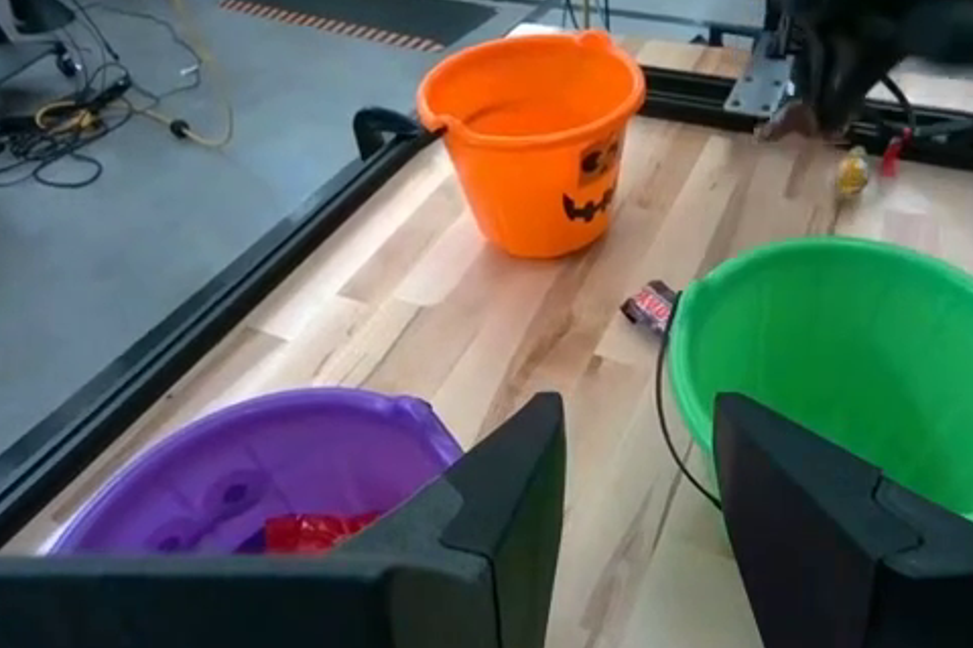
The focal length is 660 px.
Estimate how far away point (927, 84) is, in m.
0.694
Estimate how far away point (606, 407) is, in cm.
43.7
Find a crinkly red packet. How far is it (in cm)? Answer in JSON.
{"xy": [297, 533], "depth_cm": 32.5}
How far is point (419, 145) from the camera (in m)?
0.663
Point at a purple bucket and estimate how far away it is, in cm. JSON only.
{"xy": [323, 449], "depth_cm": 30.2}
